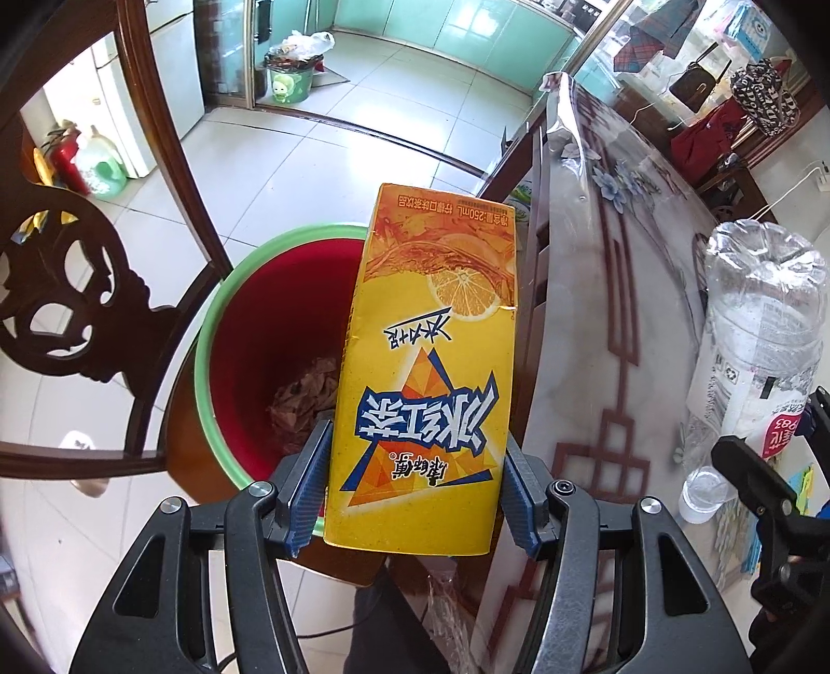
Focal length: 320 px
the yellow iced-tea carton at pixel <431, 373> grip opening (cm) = 5.4
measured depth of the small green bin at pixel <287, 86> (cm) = 105.2
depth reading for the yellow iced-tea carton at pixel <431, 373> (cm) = 9.7
